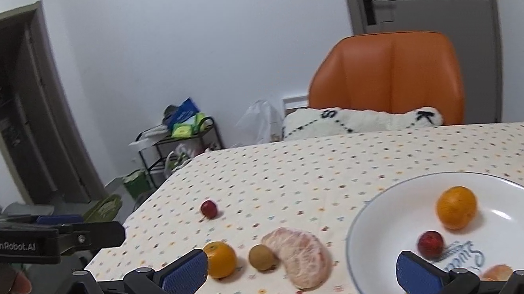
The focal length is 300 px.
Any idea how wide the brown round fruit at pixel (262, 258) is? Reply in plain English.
The brown round fruit at pixel (262, 258) measures 1.1 inches across.

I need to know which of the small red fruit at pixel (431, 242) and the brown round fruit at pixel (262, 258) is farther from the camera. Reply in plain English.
Looking at the small red fruit at pixel (431, 242) and the brown round fruit at pixel (262, 258), the one further back is the brown round fruit.

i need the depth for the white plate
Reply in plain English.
The white plate is at a depth of 8.9 inches.

